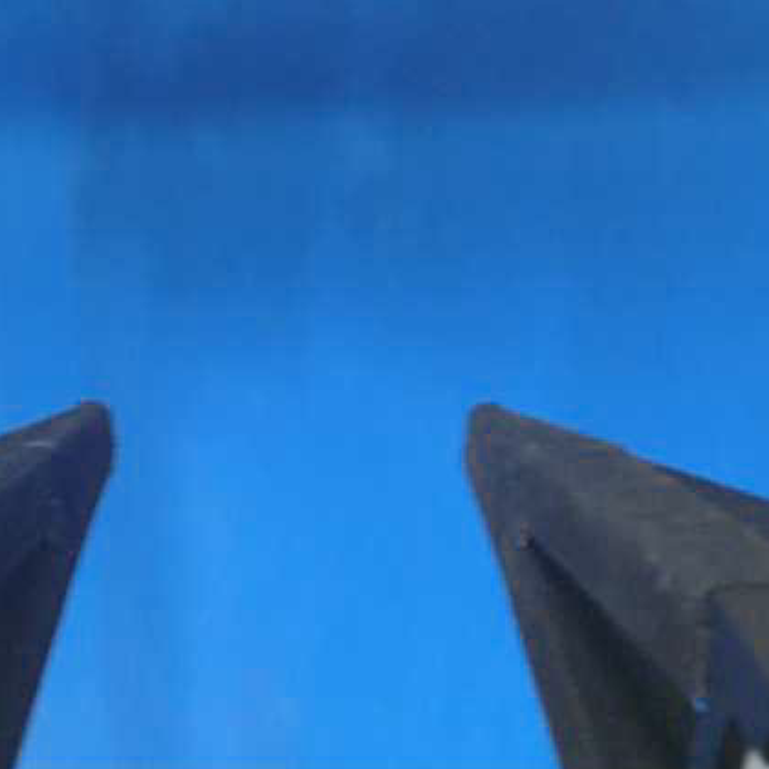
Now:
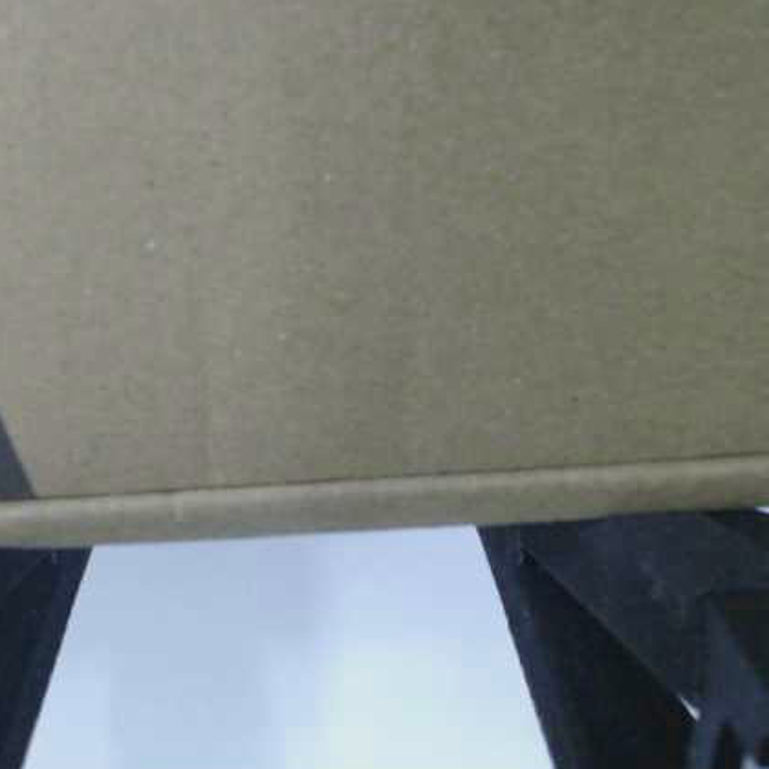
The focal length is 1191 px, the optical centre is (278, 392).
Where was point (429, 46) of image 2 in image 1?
out of view
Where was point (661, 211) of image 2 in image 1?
out of view
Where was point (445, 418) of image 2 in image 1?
out of view
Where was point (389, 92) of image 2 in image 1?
out of view
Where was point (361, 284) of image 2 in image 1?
out of view
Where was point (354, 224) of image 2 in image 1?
out of view
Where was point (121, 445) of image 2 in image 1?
out of view
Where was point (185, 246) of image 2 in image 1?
out of view
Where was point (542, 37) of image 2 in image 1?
out of view
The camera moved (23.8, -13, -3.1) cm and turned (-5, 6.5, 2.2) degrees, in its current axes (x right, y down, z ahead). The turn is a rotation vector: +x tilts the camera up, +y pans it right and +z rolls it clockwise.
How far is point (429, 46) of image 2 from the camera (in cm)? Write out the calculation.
In image 1: out of view, so can't triangulate
Estimated depth ≈ 8.2 cm
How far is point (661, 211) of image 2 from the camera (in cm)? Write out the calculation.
In image 1: out of view, so can't triangulate
Estimated depth ≈ 8.9 cm
